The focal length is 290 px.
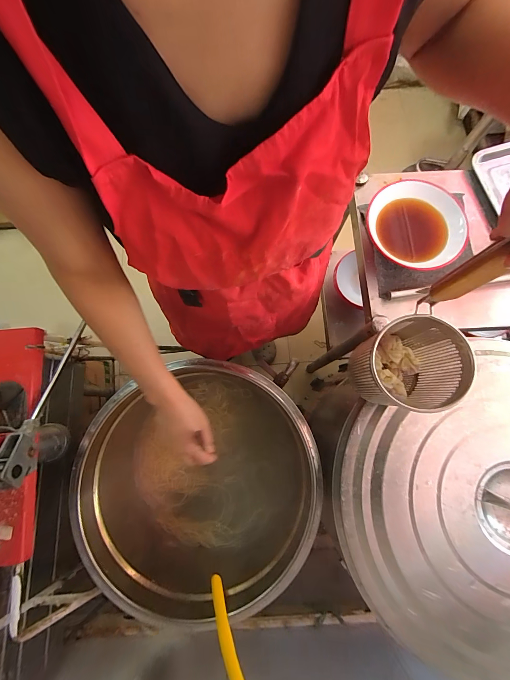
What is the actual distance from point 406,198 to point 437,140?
1.617 meters

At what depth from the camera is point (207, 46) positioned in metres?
0.167

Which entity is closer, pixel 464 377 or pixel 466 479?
pixel 464 377

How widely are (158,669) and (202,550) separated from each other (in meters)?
0.281

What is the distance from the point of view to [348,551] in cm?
45.9

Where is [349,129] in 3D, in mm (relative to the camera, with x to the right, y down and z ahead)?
(77, -171, 234)

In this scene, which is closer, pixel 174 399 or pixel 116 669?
pixel 174 399

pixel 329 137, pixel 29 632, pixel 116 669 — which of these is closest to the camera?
pixel 329 137

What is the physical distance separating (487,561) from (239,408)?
531mm

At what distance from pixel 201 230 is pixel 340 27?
0.161 m

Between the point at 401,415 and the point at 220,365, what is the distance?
1.080 feet

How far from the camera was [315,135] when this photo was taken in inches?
8.55

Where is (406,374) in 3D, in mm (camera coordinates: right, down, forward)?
(242, 55, 462)

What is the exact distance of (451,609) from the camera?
41.5 centimetres

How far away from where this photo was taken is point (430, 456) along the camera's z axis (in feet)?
1.500

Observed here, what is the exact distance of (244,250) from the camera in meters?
0.287

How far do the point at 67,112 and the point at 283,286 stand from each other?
0.317 metres

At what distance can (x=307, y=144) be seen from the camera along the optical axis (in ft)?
0.713

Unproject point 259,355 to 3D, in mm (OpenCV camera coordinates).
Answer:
(19, 69, 1310)

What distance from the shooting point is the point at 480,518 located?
0.441 m

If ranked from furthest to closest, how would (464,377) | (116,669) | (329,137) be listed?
(116,669)
(464,377)
(329,137)

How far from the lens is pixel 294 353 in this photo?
1365mm
